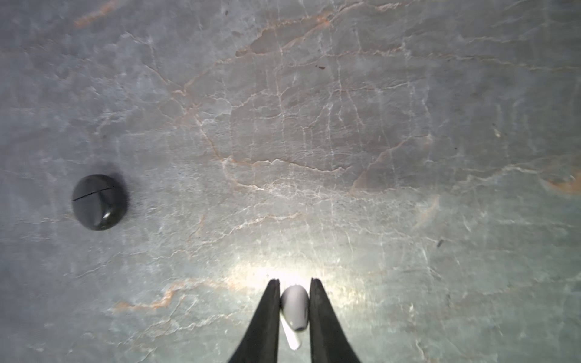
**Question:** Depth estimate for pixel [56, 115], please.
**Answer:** 21.1cm.

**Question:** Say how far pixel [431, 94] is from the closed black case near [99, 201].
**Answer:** 27.7cm.

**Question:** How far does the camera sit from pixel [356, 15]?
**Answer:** 13.9cm.

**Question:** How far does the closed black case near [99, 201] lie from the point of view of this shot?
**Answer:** 18.1cm.

